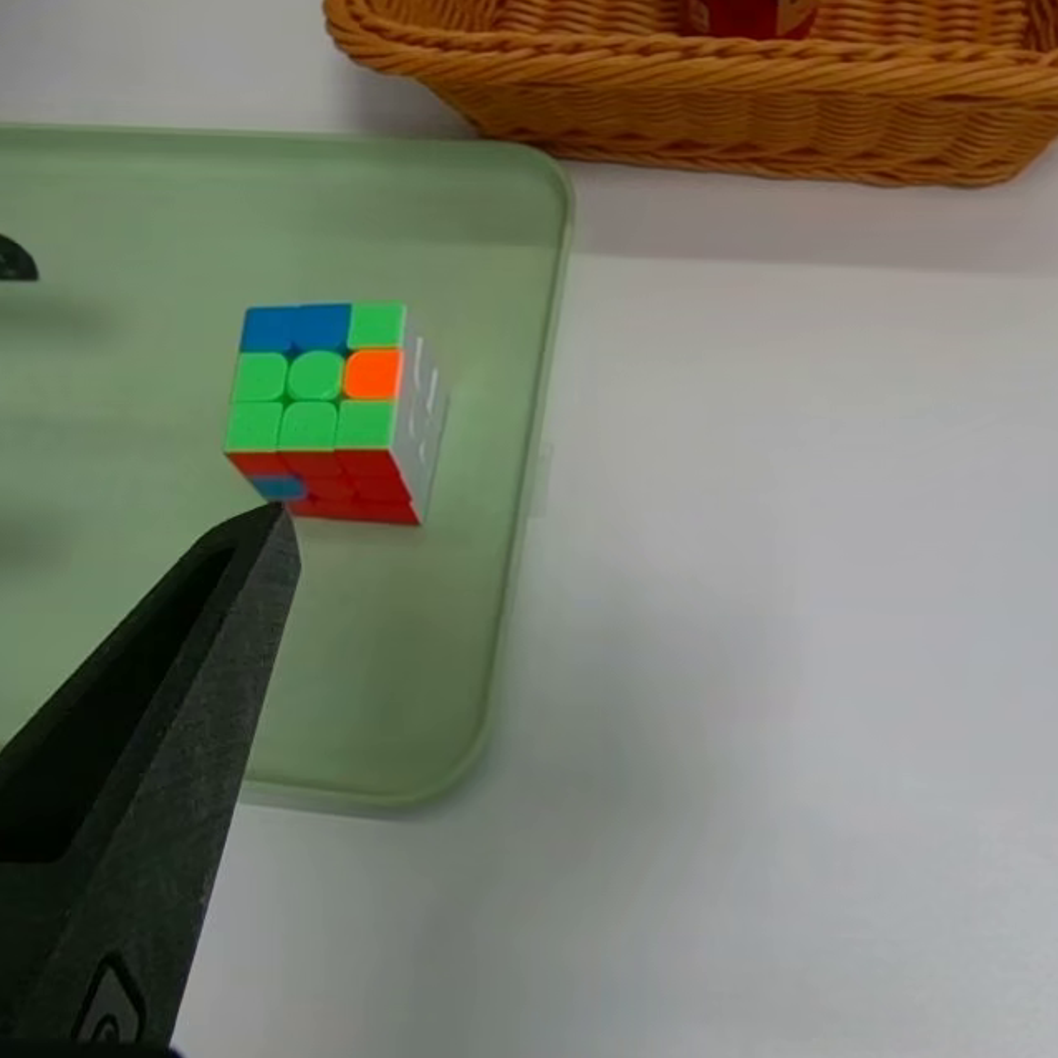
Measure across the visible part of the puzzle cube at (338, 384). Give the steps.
Actual size: about 7.5 cm
Edges: (325, 518), (347, 303)
Size in the image = sqrt((347 - 325)^2 + (518 - 303)^2) = 216 px
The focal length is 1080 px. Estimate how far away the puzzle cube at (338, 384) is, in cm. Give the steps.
Distance = focal length * actual size / size in the image = 1080 * 7.5 / 216 = 37.5 cm
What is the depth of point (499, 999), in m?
0.330
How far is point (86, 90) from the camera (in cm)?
48.3
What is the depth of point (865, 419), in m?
0.395
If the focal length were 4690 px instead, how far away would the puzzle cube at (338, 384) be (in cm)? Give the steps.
Distance = focal length * actual size / size in the image = 4690 * 7.5 / 216 = 162.8 cm
